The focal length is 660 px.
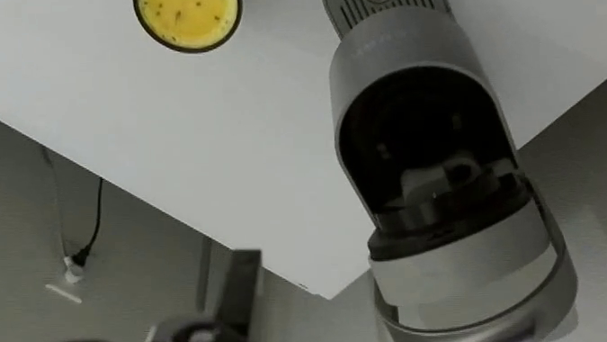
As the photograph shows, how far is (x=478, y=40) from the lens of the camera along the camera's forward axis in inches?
27.23

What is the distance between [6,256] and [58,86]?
51.6cm

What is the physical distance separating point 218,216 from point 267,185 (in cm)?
8.0

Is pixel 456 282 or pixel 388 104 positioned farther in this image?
pixel 388 104

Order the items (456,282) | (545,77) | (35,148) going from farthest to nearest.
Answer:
(35,148), (545,77), (456,282)

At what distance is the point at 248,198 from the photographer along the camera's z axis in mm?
822

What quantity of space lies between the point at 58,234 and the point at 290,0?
2.437 feet

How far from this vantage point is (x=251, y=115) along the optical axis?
2.454 feet

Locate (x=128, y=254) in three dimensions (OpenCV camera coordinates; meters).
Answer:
(-0.334, 0.160, 1.266)

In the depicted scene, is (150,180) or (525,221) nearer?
(525,221)

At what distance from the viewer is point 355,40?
451 mm

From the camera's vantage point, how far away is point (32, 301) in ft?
3.639

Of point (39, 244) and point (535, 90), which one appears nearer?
point (535, 90)

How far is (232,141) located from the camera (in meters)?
0.769

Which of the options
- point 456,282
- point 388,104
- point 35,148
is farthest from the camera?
point 35,148

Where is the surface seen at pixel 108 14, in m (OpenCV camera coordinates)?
(-0.194, -0.155, 0.675)

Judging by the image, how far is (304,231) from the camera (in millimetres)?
856

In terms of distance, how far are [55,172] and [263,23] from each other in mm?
739

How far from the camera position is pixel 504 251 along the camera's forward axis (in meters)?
0.330

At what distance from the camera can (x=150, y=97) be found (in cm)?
73.3

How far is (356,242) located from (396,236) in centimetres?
51.7

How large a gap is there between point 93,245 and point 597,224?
34.15 inches

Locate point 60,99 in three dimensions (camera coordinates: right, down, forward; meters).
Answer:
(-0.264, -0.077, 0.734)
